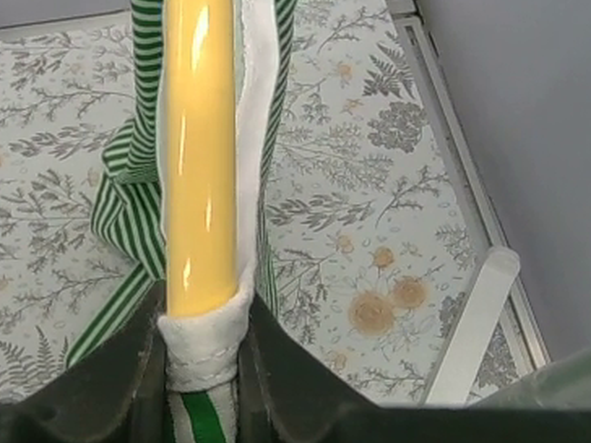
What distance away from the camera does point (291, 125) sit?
2.113ft

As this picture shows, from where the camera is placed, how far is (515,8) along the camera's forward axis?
59.2 centimetres

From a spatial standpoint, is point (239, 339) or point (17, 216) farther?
point (17, 216)

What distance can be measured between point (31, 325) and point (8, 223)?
102 mm

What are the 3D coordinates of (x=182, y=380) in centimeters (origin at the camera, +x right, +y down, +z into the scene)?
(-1.9, 2.6, 10.3)

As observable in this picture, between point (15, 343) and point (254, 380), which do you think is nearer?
point (254, 380)

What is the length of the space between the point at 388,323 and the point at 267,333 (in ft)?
1.57

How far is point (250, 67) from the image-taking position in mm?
125

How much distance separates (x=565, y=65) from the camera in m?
0.54

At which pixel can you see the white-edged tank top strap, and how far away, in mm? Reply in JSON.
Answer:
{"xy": [250, 12], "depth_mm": 128}

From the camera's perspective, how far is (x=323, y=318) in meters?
0.57

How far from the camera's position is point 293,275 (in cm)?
58.2

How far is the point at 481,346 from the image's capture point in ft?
1.83

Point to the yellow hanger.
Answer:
(197, 60)

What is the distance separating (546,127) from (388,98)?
0.525 feet

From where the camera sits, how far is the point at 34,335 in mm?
529

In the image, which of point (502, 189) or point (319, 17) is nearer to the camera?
point (502, 189)

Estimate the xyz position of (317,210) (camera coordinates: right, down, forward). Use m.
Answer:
(0.019, -0.011, 0.610)

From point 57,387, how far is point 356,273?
515 mm
